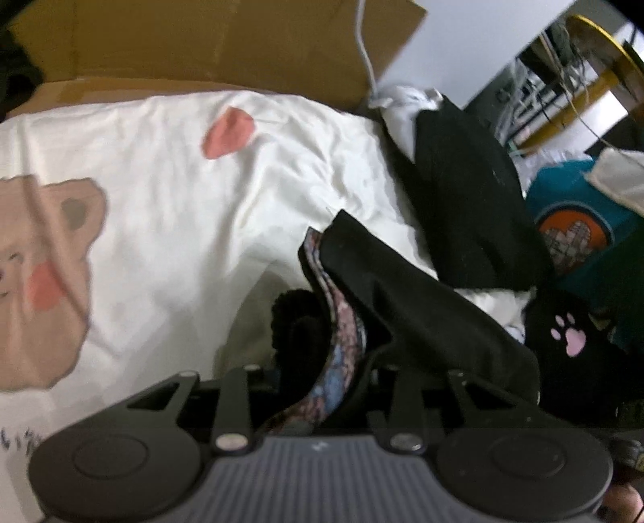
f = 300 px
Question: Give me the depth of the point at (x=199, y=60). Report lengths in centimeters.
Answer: 28 centimeters.

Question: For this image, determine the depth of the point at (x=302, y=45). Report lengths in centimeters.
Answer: 29 centimeters.

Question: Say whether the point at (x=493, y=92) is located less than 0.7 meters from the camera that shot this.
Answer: Yep.

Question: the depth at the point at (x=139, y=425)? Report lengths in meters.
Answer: 0.06 meters.

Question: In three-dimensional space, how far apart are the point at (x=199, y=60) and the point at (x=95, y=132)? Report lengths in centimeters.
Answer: 17 centimeters.

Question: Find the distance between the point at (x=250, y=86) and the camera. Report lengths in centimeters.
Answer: 34 centimeters.

